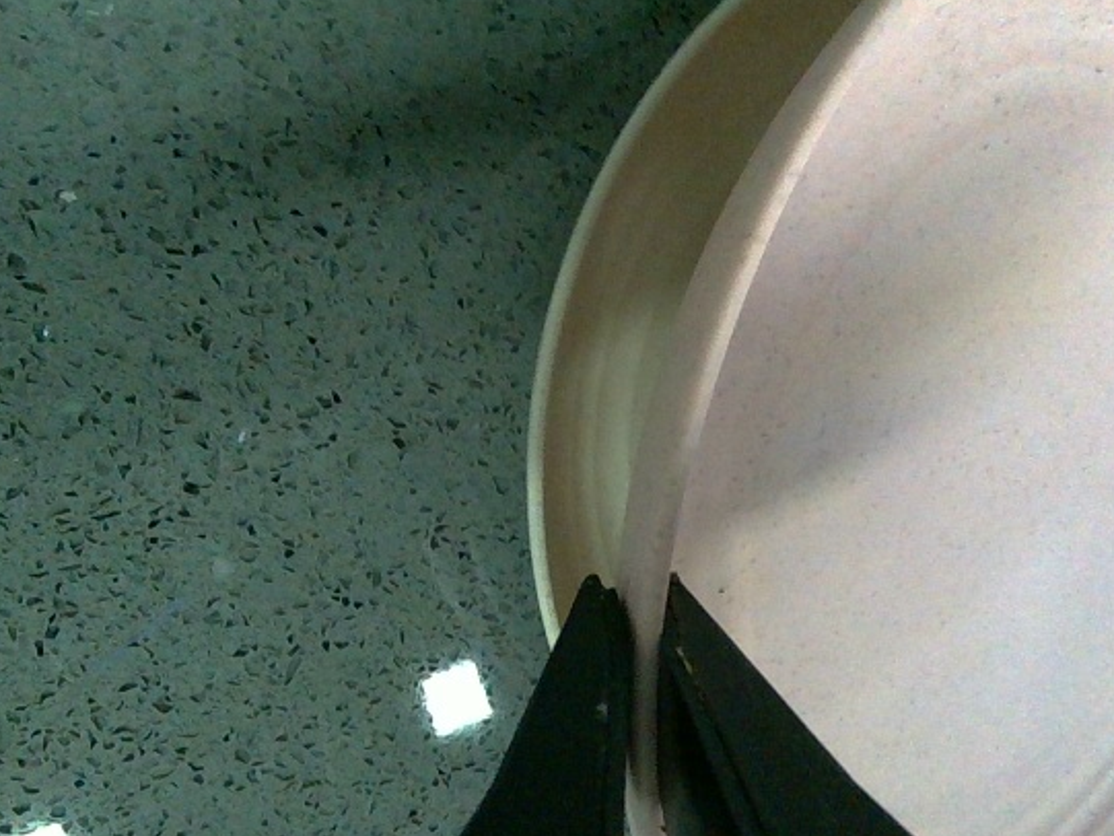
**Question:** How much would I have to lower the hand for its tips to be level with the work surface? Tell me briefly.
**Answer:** The tool tip's height over the work surface is 6.7cm.

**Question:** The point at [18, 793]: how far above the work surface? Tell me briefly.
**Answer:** Relative to the work surface, the height of the point at [18, 793] is 0.0cm.

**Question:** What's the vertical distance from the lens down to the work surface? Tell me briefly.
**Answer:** The camera is 15.8cm above the work surface.

